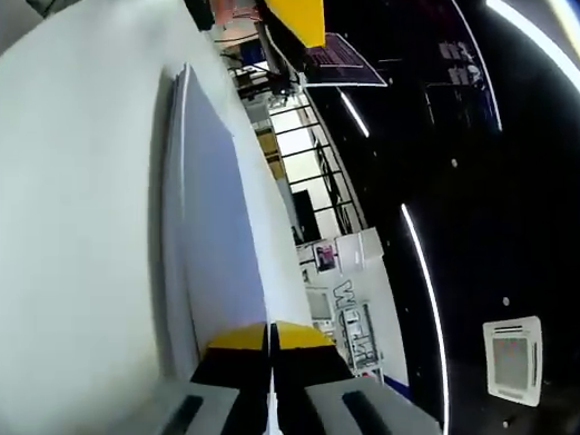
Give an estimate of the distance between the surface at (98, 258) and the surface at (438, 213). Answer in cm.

349.5 centimeters

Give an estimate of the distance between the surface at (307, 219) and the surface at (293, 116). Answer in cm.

292.2 centimeters

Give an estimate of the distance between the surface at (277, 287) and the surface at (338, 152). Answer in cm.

570.0 centimeters

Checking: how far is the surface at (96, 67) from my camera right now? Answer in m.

0.062 meters

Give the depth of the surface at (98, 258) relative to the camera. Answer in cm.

5.8 centimeters

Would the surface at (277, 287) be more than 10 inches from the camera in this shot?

yes

